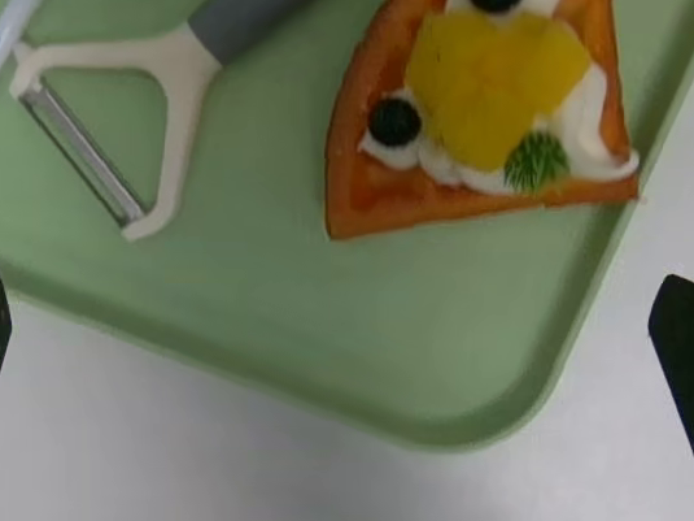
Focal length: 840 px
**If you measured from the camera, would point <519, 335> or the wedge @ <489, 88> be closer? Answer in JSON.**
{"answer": "wedge @ <489, 88>"}

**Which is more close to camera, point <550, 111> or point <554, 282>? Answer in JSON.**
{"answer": "point <550, 111>"}

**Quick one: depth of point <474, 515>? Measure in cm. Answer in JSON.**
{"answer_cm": 27.6}

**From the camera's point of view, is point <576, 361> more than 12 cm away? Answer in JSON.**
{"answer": true}

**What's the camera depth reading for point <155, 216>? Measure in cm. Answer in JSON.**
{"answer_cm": 26.0}

